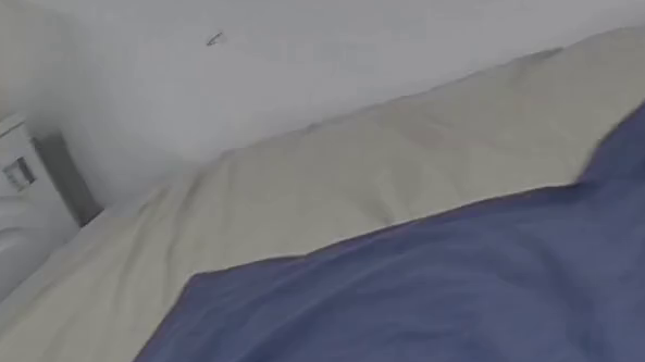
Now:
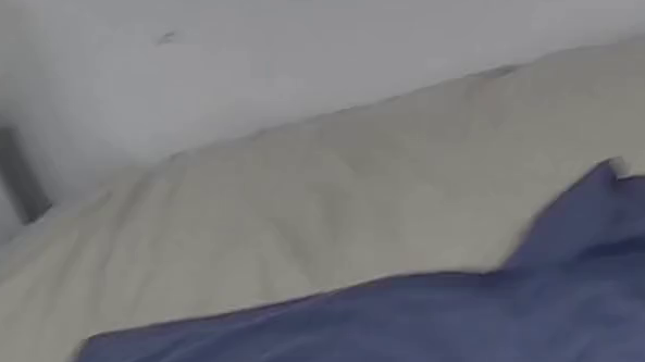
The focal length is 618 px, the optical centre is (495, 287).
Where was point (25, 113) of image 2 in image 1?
[73, 120]
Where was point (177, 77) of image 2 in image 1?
[226, 77]
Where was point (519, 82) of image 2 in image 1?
[563, 62]
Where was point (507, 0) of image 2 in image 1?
out of view
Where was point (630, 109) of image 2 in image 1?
out of view
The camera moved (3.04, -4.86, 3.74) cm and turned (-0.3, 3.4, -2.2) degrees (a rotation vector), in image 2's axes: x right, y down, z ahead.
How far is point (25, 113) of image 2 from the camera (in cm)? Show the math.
Match in image 1: (73, 120)
Lens distortion: too large to triangulate
Depth by eye ~ 126.7 cm
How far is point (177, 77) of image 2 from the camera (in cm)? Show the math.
Match in image 1: (226, 77)
Lens distortion: too large to triangulate
Depth by eye ~ 118.2 cm
